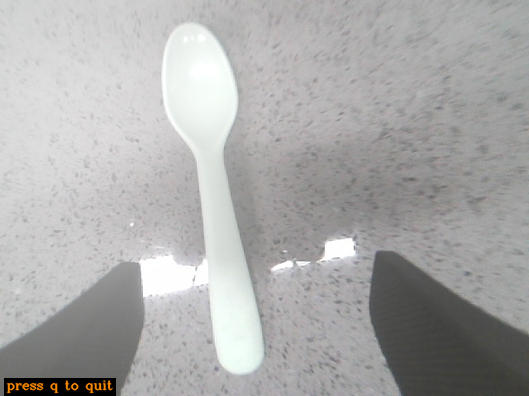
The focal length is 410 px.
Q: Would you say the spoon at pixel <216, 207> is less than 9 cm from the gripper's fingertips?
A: Yes.
